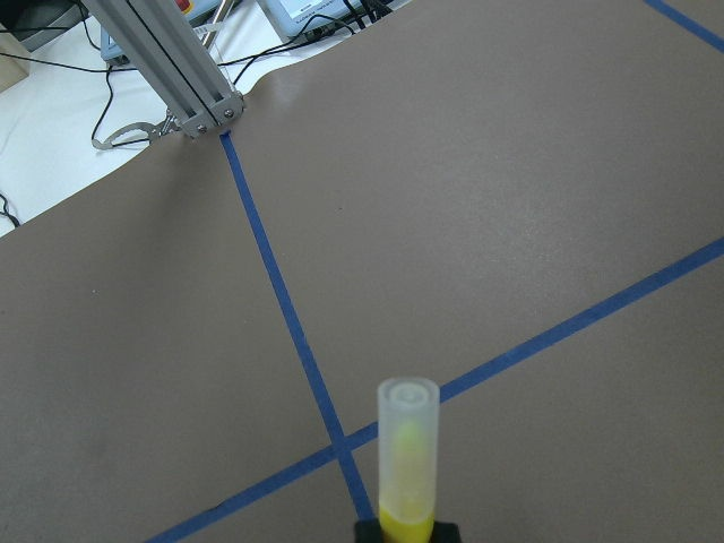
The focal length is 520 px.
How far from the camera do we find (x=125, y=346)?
1.471 feet

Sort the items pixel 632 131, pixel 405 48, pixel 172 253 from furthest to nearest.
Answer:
1. pixel 405 48
2. pixel 172 253
3. pixel 632 131

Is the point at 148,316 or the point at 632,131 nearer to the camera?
the point at 632,131

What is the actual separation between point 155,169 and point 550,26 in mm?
418

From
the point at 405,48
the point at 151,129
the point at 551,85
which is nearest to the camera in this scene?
the point at 551,85

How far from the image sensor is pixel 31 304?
0.52m

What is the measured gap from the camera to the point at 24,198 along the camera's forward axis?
803 millimetres

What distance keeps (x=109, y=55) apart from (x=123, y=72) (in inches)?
1.87

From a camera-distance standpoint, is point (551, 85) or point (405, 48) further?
point (405, 48)

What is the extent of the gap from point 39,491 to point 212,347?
0.17 meters

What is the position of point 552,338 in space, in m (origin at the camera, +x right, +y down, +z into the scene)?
(0.122, 0.044, 0.334)

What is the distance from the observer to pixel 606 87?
0.42 m

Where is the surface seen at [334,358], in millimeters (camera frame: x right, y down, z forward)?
(-20, 64, 378)

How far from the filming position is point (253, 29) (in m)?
0.83

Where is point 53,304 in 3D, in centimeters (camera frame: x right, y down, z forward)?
(-29.9, 3.4, 50.5)

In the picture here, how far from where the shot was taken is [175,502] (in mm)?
361

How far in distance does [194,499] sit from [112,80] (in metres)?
0.79

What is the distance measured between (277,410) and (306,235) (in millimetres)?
149

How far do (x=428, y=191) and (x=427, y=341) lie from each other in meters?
0.13

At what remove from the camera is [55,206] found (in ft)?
1.92

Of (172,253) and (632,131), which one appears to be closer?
(632,131)

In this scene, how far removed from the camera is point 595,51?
1.451 feet

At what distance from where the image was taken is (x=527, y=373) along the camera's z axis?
0.33 metres
